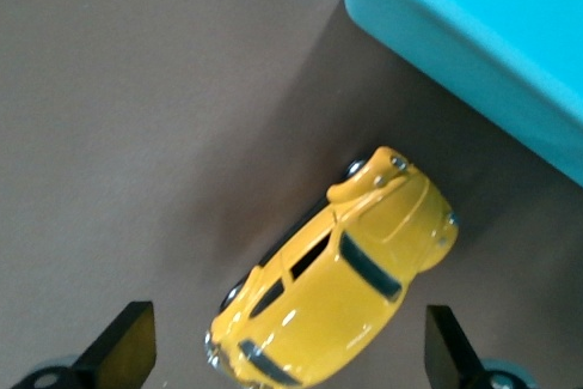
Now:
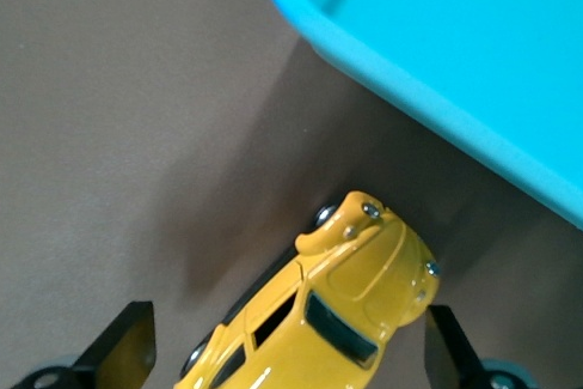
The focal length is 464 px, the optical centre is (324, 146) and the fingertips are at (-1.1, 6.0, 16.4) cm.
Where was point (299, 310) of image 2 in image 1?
[334, 248]
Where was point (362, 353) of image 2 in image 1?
[388, 290]
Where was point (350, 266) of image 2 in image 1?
[379, 211]
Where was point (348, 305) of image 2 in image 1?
[376, 246]
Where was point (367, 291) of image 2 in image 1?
[393, 234]
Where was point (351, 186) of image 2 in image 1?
[379, 143]
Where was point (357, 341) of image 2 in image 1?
[384, 279]
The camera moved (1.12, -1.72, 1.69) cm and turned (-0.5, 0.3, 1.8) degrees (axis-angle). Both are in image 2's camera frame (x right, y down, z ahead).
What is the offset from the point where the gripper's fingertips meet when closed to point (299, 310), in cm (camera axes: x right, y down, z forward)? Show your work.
In image 1: (334, 248)
Lens distortion: small
Without the rotation = (334, 248) rotated by (0.5, -0.3, -1.8) degrees = (335, 243)
Disparity in y = 243 − 310 = -67 px
Pixels from centre = 243 − 146 = 97 px
Depth = (focal length × move down − pixels from centre × move ahead) / disparity = (464 × (-1.72) − 97 × 1.69) / (-67) = (-798.08 − 163.93) / (-67) = -962.01 / (-67) = 14.4 cm
Right of the camera = (x − centre x) × depth / focal length = (299 − 324) × 14.4 / 464 = -0.8 cm
Down from the camera = (y − centre y) × depth / focal length = (310 − 146) × 14.4 / 464 = 5.1 cm
From the fingertips = (right, down, depth) − fingertips = (-0.8, 5.1, 14.4) − (-1.1, 6.0, 16.4) = (0.3, -0.9, -2.0) cm
Would the fingertips close on that exact spot? maybe
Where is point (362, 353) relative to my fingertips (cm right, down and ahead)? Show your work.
In image 1: (388, 290)
Lens distortion: small
Without the rotation = (388, 290) rotated by (0.5, -0.3, -1.8) degrees = (390, 283)
Disparity in y = 283 − 353 = -70 px
Pixels from centre = 283 − 146 = 137 px
Depth = (focal length × move down − pixels from centre × move ahead) / disparity = (464 × (-1.72) − 137 × 1.69) / (-70) = (-798.08 − 231.53) / (-70) = -1029.61 / (-70) = 14.7 cm
Right of the camera = (x − centre x) × depth / focal length = (362 − 324) × 14.7 / 464 = 1.2 cm
Down from the camera = (y − centre y) × depth / focal length = (353 − 146) × 14.7 / 464 = 6.6 cm
From the fingertips = (right, down, depth) − fingertips = (1.2, 6.6, 14.7) − (-1.1, 6.0, 16.4) = (2.3, 0.6, -1.7) cm
Would the fingertips close on that exact spot? maybe
